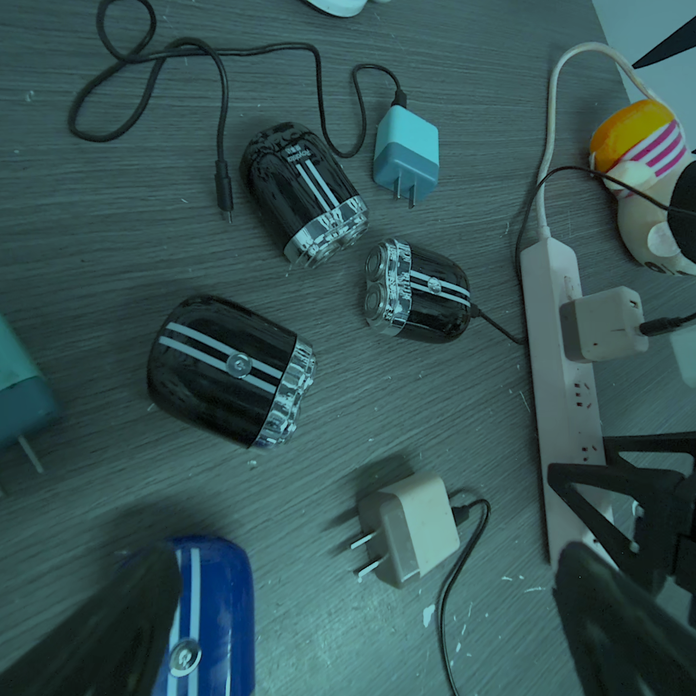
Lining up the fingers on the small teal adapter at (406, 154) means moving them 1 inch to the right and 3 inches up.
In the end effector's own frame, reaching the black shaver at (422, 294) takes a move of 1 inch to the right, 0 inches up and 6 inches forward.
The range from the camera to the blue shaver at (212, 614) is 6 inches.
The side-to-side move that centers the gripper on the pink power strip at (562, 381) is 6 inches to the right.
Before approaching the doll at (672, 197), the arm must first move 11 inches to the right and 1 inch up.
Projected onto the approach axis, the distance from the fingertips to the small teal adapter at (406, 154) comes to 9 inches.
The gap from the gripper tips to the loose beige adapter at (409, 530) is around 4 inches.
